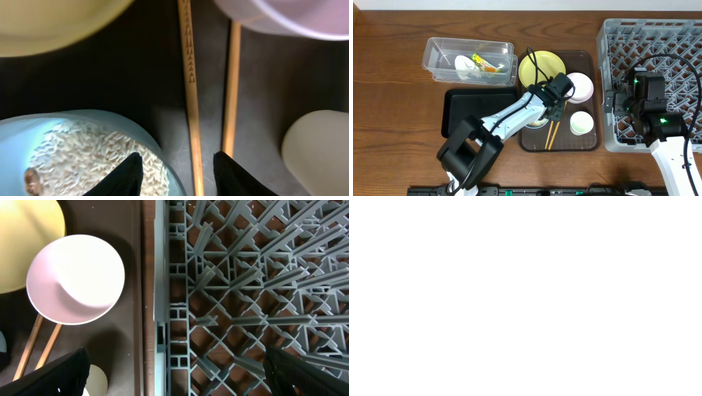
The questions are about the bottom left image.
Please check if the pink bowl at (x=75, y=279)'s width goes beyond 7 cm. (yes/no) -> yes
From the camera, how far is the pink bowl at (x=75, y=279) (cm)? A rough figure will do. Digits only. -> 26
